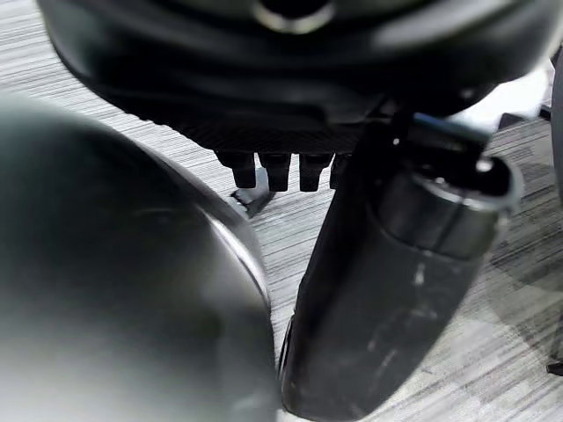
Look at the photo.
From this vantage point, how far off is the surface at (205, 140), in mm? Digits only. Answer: 83
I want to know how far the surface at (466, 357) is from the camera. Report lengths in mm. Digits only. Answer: 619
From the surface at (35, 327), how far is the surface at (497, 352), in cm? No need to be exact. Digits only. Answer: 84
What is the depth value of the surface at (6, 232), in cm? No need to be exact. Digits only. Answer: 9
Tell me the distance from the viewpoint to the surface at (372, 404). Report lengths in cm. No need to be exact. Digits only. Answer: 8
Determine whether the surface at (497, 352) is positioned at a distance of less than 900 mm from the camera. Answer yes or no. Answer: yes
